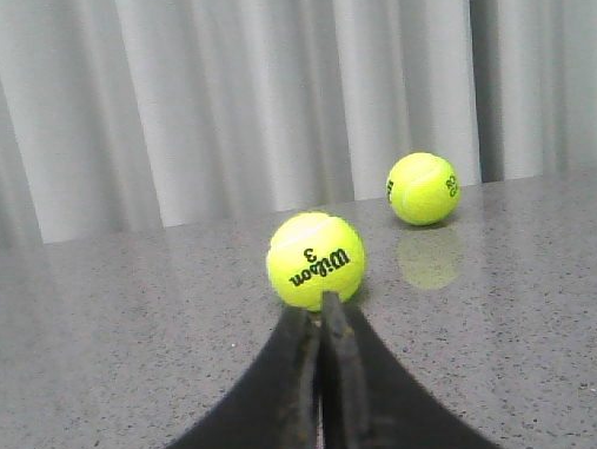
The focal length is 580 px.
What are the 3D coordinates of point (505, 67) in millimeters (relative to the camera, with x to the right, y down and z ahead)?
(230, -174, 633)

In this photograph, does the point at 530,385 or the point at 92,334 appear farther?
the point at 92,334

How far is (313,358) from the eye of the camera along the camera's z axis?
0.105 m

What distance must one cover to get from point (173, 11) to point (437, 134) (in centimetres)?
32.3

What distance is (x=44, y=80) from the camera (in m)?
0.643

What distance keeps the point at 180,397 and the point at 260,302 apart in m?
0.119

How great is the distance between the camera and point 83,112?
0.667 metres

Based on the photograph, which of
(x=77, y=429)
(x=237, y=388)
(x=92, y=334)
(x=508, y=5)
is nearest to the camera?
(x=237, y=388)

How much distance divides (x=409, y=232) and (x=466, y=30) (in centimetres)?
24.2

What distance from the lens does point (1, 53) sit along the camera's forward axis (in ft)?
2.050

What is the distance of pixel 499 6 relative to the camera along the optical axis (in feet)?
2.018

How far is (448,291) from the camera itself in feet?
1.303

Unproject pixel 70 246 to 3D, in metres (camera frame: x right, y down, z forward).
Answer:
(-0.260, 0.025, 0.673)

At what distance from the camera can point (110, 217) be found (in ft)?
2.312

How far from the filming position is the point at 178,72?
647 millimetres

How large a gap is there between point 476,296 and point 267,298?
0.152 metres

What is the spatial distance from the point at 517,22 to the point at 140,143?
437 millimetres

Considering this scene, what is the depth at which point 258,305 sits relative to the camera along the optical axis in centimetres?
42.5

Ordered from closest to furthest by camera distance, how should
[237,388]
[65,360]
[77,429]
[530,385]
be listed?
1. [237,388]
2. [530,385]
3. [77,429]
4. [65,360]

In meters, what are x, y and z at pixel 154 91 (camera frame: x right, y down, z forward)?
(-0.158, -0.147, 0.641)

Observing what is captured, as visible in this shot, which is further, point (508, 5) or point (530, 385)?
point (508, 5)

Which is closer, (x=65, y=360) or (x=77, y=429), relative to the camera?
(x=77, y=429)

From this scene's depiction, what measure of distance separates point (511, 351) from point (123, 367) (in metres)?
0.234
